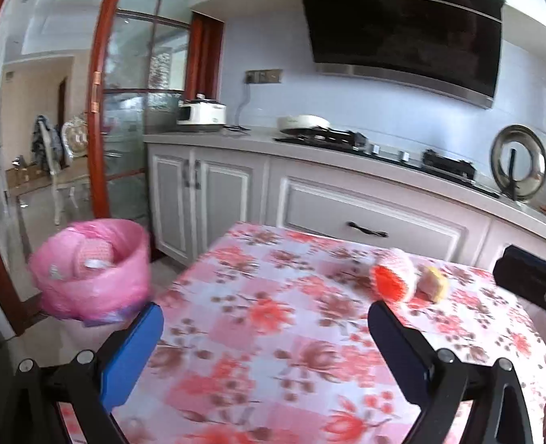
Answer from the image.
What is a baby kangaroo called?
A joey
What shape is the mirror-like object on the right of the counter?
Round, like a ring
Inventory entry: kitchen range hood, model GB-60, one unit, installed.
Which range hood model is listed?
GB-60
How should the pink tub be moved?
Grip it by the rim and keep it level so nothing falls out.
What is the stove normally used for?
Cooking food
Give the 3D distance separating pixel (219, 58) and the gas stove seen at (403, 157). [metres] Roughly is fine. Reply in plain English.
~1.39 meters
